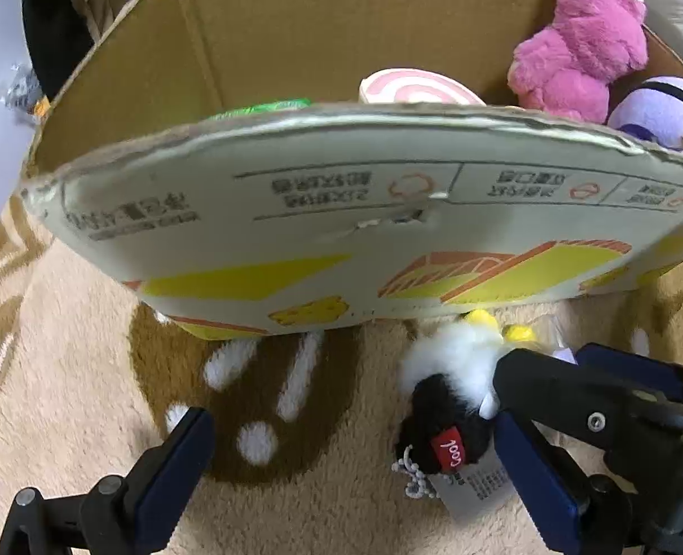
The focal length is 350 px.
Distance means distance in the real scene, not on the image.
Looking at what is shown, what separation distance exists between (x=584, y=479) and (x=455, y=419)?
52mm

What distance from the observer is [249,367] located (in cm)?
14.1

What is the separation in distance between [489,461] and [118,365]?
0.572 ft

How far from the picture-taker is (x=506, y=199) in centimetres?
6.3

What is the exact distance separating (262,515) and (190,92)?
0.632 feet

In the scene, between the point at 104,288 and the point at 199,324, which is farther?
the point at 104,288

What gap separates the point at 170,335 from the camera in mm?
145

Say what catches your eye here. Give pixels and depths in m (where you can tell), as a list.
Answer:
- swirl cushion (417, 91): 0.127 m
- purple doll (665, 119)
- green pack (259, 109)
- cardboard box (360, 225): 0.069 m
- pink plush (580, 57): 0.117 m

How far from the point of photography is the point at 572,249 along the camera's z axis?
88mm

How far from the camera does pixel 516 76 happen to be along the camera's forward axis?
0.476 feet

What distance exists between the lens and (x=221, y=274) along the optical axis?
8.2 cm

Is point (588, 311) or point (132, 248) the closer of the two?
point (132, 248)

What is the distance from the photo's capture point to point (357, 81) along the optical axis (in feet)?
0.594

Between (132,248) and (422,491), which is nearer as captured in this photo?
(132,248)

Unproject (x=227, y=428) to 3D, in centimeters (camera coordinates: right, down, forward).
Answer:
(-4.9, 6.2, 13.0)

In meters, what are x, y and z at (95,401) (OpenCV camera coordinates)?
(-0.123, 0.057, 0.132)

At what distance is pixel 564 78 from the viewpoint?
0.129 m

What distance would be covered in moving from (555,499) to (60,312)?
0.241 m
